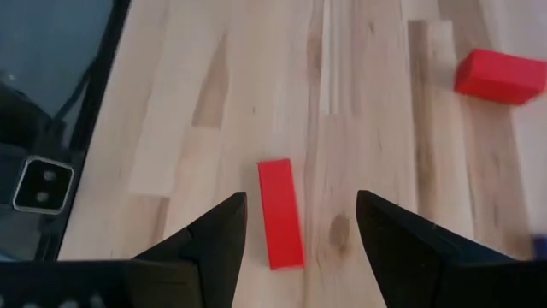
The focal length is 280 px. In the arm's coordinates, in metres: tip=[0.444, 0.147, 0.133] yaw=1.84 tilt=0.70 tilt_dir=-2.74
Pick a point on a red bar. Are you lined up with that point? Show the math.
Red bar: pixel (280, 212)
Going straight down, the gripper lands at: (307, 227)
Error right in the image ≈ -0.022 m
Error up in the image ≈ 0.011 m
Image right, in the arm's axes = (cos(yaw), sin(yaw)) = (cos(1.84), sin(1.84)) = (-0.266, 0.964)
Image up, in the arm's axes = (-sin(yaw), cos(yaw)) = (-0.964, -0.266)
Move = error right * image right + error up * image up = -0.022 * (-0.266, 0.964) + 0.011 * (-0.964, -0.266) = (-0.005, -0.024) m
Goal = tip + move = (0.444, 0.147) + (-0.005, -0.024) = (0.439, 0.123) m
Distance to move = sqrt((-0.005)^2 + (-0.024)^2) = 0.025 m
Lined up (within 0.02 m)? 0.025 >= 0.02, so no
